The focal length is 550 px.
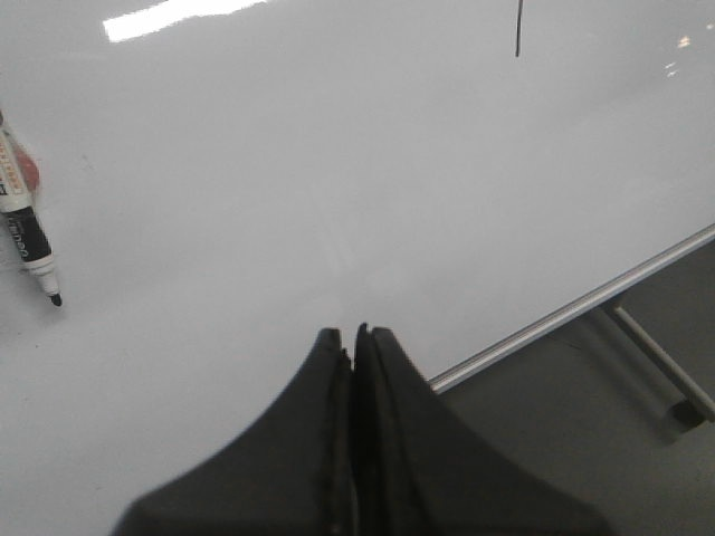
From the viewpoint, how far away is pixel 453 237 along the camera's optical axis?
43.0 centimetres

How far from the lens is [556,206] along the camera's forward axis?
1.527 feet

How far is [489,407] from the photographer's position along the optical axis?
1191 mm

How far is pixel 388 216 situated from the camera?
15.77 inches

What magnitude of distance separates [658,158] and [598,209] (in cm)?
7.6

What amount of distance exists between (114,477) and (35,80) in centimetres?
25.4

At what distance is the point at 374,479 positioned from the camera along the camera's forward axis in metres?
0.09

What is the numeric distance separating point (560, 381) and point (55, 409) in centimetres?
111.6

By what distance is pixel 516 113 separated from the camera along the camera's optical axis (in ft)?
1.38

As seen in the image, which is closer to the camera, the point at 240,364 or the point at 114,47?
the point at 114,47

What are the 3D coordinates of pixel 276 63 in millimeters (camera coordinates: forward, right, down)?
(336, -50, -110)

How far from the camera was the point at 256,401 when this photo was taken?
0.40 meters

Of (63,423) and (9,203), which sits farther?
(63,423)

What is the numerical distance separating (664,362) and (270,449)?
1318 millimetres

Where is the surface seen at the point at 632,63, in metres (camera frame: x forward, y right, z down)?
(0.453, 0.225, -0.148)

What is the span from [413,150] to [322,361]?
0.996 ft

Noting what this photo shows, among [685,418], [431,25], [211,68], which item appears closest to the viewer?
[211,68]

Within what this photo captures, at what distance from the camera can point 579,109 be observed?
44.5 cm

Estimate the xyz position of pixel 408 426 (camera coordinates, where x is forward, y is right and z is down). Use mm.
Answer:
(80, 7, 26)

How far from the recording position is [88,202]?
12.38 inches

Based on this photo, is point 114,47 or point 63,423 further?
point 63,423

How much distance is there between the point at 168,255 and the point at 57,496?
17.4cm

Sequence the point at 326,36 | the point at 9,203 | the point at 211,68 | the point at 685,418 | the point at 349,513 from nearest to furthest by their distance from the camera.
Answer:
the point at 349,513, the point at 9,203, the point at 211,68, the point at 326,36, the point at 685,418
